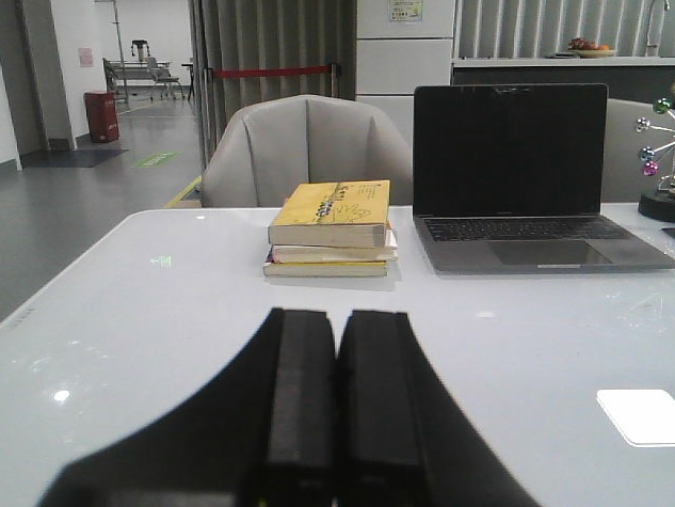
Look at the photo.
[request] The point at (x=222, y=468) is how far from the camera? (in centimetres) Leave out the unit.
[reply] 7
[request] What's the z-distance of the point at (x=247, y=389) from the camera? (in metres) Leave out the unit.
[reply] 0.09
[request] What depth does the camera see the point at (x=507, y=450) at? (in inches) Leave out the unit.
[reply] 15
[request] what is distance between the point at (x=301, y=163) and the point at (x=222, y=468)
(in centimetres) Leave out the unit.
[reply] 116
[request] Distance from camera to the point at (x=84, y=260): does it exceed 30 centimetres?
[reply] yes
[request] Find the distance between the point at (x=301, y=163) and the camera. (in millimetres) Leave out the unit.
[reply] 1201
